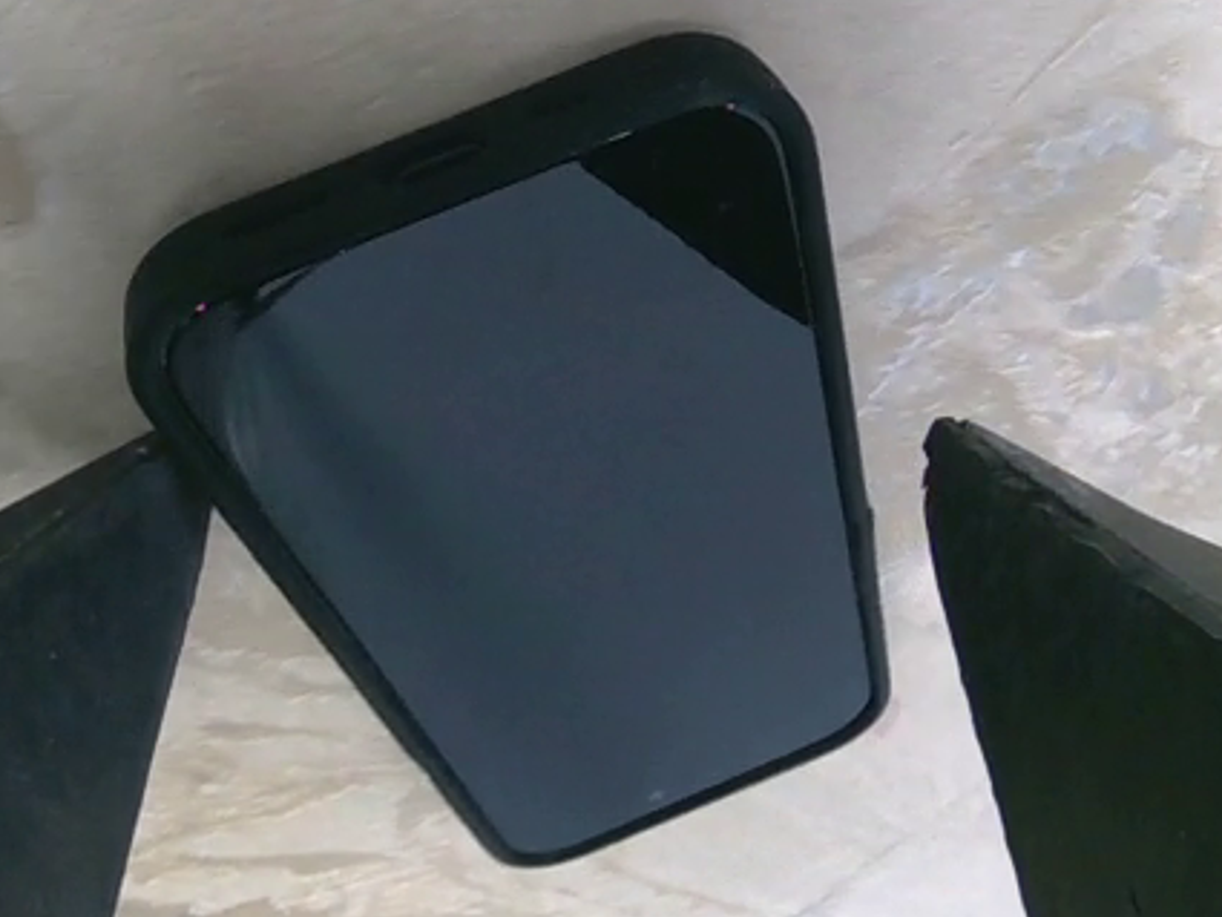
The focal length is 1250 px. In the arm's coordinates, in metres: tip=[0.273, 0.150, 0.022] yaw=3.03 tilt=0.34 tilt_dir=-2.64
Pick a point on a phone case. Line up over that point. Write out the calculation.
Phone case: pixel (478, 136)
Going straight down, the gripper lands at: (534, 468)
Offset right in the picture ≈ -0.005 m
Offset up in the picture ≈ 0.046 m
Picture right, in the arm's axes = (cos(yaw), sin(yaw)) = (cos(3.03), sin(3.03)) = (-0.994, 0.111)
Picture up, in the arm's axes = (-sin(yaw), cos(yaw)) = (-0.111, -0.994)
Move = offset right * picture right + offset up * picture up = -0.005 * (-0.994, 0.111) + 0.046 * (-0.111, -0.994) = (0.000, -0.046) m
Target = tip + move = (0.273, 0.150) + (0.000, -0.046) = (0.273, 0.104) m
Distance to move = sqrt(0.000^2 + (-0.046)^2) = 0.046 m
Lined up before moving (within 0.02 m)? 0.046 >= 0.02, so no
